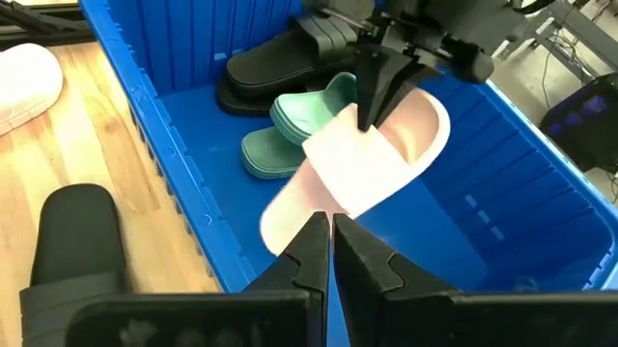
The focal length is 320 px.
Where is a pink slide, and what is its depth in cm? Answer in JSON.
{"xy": [384, 155], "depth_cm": 27.6}
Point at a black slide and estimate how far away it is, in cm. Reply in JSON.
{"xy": [80, 261], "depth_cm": 33.1}
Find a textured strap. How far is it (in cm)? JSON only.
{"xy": [331, 33], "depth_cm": 47.9}
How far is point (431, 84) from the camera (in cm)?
48.8
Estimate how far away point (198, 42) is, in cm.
46.4
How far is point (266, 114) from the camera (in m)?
0.526
